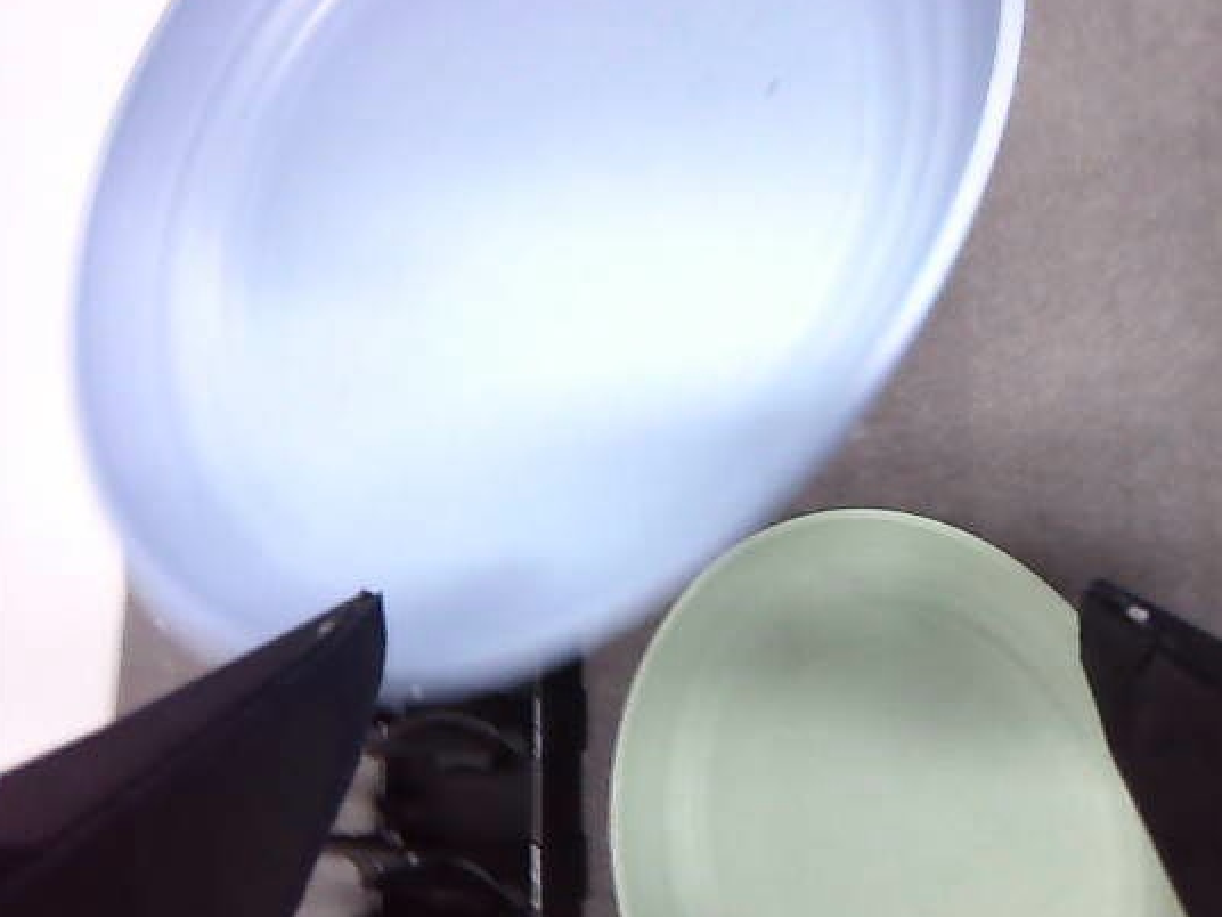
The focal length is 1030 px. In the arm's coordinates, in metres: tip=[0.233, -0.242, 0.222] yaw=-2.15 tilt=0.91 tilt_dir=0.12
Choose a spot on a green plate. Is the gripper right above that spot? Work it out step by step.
Green plate: at (878, 756)
Going straight down, the gripper lands at: (1219, 675)
Offset right in the picture ≈ -0.108 m
Offset up in the picture ≈ -0.023 m
Picture right, in the arm's axes = (cos(yaw), sin(yaw)) = (cos(-2.15), sin(-2.15)) = (-0.547, -0.837)
Picture up, in the arm's axes = (-sin(yaw), cos(yaw)) = (0.837, -0.547)
Move = offset right × picture right + offset up × picture up = -0.108 × (-0.547, -0.837) + (-0.023) × (0.837, -0.547) = (0.040, 0.103) m
New position = tip + move = (0.233, -0.242) + (0.040, 0.103) = (0.273, -0.139) m
Length of the move = √(0.040² + 0.103²) = 0.110 m
Lined up (within 0.02 m)? 0.110 ≥ 0.02, so no
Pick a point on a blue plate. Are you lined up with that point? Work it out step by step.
Blue plate: at (539, 252)
Going straight down, the gripper lands at: (1219, 675)
Offset right in the picture ≈ -0.077 m
Offset up in the picture ≈ 0.086 m
Picture right, in the arm's axes = (cos(yaw), sin(yaw)) = (cos(-2.15), sin(-2.15)) = (-0.547, -0.837)
Picture up, in the arm's axes = (-sin(yaw), cos(yaw)) = (0.837, -0.547)
Move = offset right × picture right + offset up × picture up = -0.077 × (-0.547, -0.837) + 0.086 × (0.837, -0.547) = (0.114, 0.017) m
New position = tip + move = (0.233, -0.242) + (0.114, 0.017) = (0.347, -0.225) m
Length of the move = √(0.114² + 0.017²) = 0.115 m
Lined up (within 0.02 m)? 0.115 ≥ 0.02, so no
